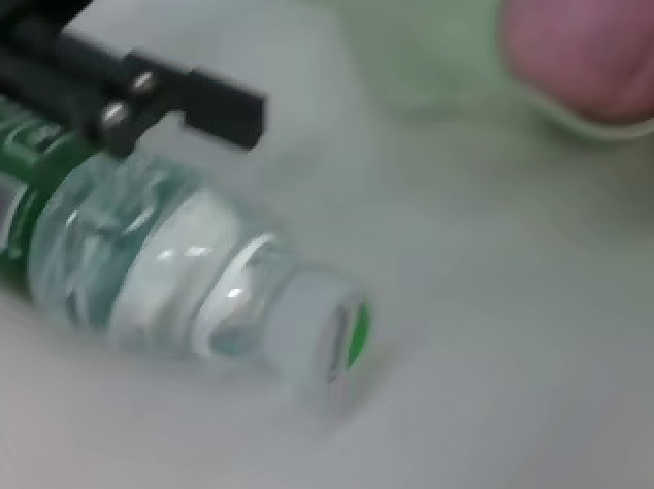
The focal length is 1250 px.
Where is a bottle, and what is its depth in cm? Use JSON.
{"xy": [131, 252], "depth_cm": 36.7}
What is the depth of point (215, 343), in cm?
36.5
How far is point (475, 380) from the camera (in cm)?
37.3
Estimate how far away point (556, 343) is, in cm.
37.8
